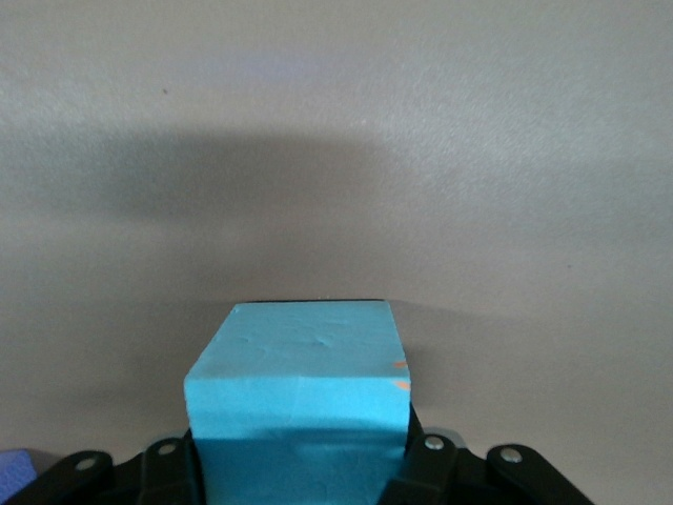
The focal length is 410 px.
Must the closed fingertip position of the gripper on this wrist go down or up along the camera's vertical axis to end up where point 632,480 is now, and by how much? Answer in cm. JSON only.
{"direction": "down", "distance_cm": 4.3}

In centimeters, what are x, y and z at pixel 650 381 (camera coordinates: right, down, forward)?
(13.3, 5.4, 17.3)

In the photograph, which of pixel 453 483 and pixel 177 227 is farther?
pixel 177 227

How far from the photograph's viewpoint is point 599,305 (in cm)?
16.5

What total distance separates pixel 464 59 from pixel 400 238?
6.9 cm

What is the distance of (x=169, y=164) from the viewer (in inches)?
6.14

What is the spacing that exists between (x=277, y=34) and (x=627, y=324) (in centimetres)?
18.0

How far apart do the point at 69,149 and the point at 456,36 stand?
15.1 centimetres

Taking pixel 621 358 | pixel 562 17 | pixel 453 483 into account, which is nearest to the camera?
pixel 453 483

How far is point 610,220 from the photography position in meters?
0.16

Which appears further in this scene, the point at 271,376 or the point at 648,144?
the point at 648,144

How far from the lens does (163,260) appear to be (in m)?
0.16

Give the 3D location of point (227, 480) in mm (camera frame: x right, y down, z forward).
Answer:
(-33, 67, 121)

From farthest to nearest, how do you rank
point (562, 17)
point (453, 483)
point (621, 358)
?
point (621, 358) > point (562, 17) > point (453, 483)

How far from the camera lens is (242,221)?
0.16 m

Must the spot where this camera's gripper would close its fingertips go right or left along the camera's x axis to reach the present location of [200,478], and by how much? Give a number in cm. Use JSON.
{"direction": "left", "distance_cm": 2.7}

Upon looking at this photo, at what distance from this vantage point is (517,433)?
0.588 feet

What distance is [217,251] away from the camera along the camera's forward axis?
0.16 metres

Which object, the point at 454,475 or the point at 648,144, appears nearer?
the point at 454,475

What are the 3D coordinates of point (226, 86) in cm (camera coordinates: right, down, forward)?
(-4.1, -6.2, 14.9)

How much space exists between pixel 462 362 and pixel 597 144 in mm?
100

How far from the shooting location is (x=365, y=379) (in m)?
0.11

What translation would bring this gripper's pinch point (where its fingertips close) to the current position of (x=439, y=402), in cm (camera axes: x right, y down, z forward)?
(5.4, 0.5, 1.3)

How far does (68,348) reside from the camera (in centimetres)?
17.4

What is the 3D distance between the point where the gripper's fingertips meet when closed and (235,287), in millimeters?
56

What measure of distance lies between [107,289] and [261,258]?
6.6 centimetres

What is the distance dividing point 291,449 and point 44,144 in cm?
14.5
